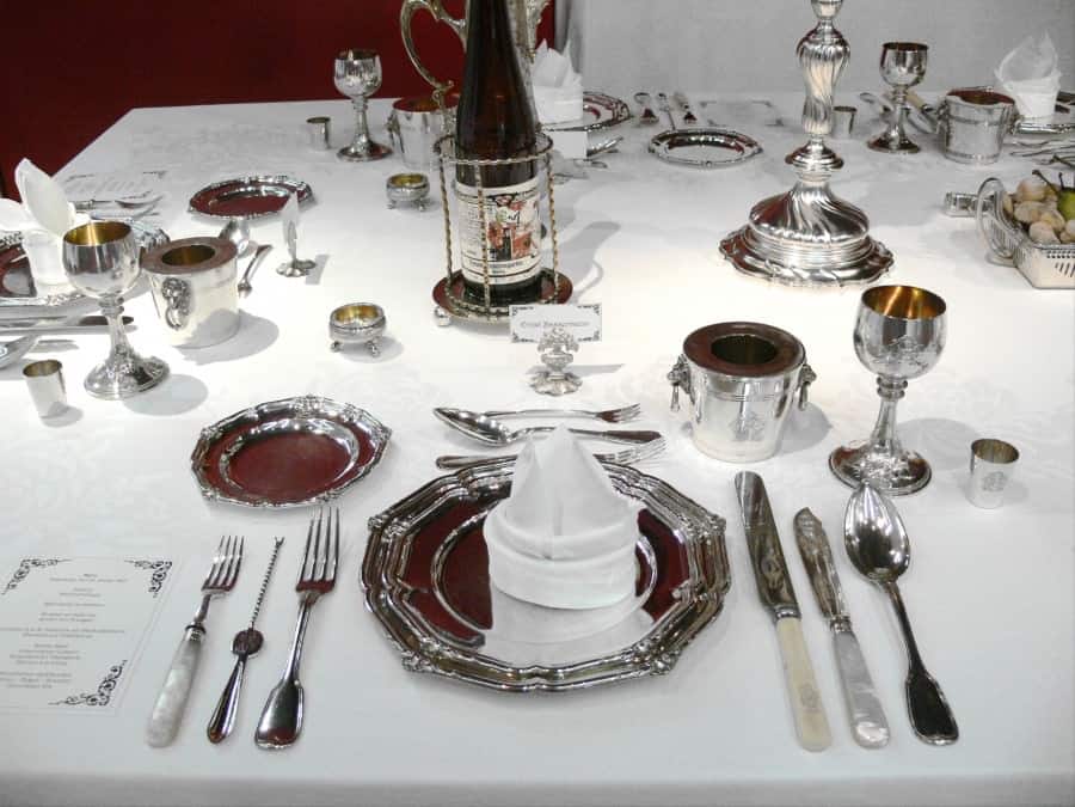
**Question:** Find the distance between the silver serving spoon at (884,569) and the camera. [inches]
**Answer:** approximately 42.7 in

**Question:** camera to point (624,639) distance pls
[inches]
**Answer:** approximately 39.7 in

**Question:** which is deeper the silver table knife at (781,610) or point (206,374)
**Answer:** point (206,374)

**Question:** distance from camera to point (61,612) (inches)?
**Answer:** approximately 42.2 in

**Question:** Please report the distance between the lens and point (1000,543). [inches]
**Answer:** approximately 44.1 in

**Question:** What's the straight distance from the silver table knife at (781,610) over to the silver serving spoon at (884,569) (inches)?
**Answer:** approximately 3.6 in

